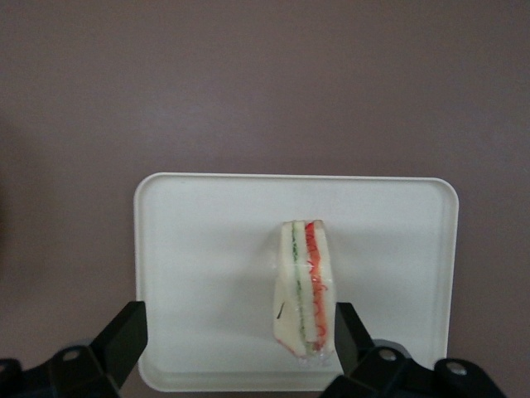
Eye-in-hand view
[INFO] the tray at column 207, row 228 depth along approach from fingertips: 21.4 cm
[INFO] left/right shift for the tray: left 5.7 cm
